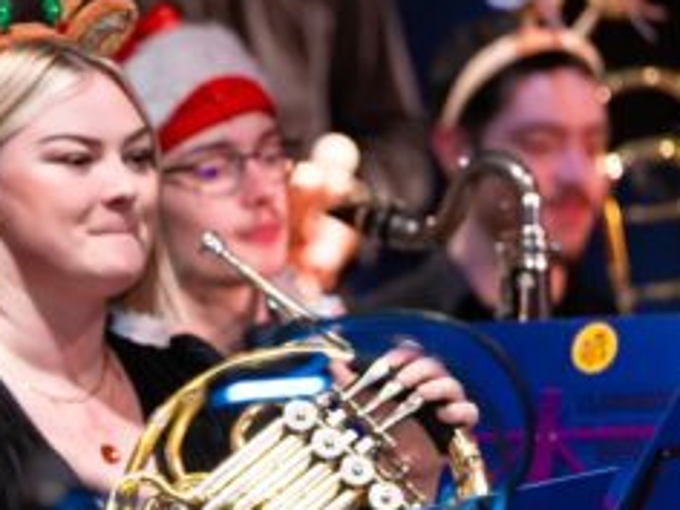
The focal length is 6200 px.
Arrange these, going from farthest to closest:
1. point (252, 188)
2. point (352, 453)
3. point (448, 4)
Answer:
point (448, 4)
point (252, 188)
point (352, 453)

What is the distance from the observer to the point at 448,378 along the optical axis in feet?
27.9

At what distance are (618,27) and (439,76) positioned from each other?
44.4 inches

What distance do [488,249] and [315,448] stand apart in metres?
4.53

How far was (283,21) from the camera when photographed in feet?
50.2

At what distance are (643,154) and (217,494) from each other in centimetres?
762

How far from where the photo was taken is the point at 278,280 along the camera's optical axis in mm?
11035

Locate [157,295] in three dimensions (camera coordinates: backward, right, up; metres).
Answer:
(-9.74, -0.29, -0.06)

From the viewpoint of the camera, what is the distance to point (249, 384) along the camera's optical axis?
8.24 metres

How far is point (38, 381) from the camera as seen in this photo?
29.7 feet

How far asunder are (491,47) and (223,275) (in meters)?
2.80

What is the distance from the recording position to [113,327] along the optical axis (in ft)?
31.7

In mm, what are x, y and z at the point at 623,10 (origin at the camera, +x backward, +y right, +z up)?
(-14934, 680, 588)

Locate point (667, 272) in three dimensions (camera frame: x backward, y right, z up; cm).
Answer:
(-1775, 93, -5)

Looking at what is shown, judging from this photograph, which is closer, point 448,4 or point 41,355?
point 41,355

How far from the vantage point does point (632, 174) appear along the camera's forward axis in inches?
688

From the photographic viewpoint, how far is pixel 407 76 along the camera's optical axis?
15570 mm

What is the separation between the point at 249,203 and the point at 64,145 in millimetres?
2017

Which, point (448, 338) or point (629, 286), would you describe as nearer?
point (448, 338)

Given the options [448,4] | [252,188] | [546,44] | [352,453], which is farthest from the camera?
[448,4]

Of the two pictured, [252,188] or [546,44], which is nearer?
[252,188]

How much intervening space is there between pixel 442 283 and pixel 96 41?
339cm

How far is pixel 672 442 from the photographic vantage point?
8.10m
